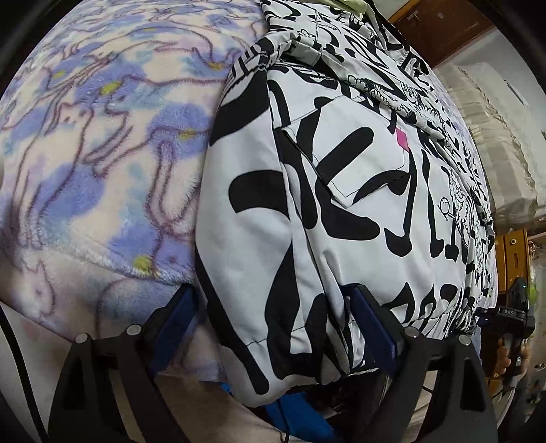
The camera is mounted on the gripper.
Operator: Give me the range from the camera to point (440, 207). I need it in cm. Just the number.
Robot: 15.5
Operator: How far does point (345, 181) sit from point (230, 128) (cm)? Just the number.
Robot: 7.4
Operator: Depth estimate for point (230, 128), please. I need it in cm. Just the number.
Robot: 8.9
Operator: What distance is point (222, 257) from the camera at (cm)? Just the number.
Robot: 8.7
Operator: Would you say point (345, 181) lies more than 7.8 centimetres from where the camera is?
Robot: Yes.
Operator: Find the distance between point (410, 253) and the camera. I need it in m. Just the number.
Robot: 0.130
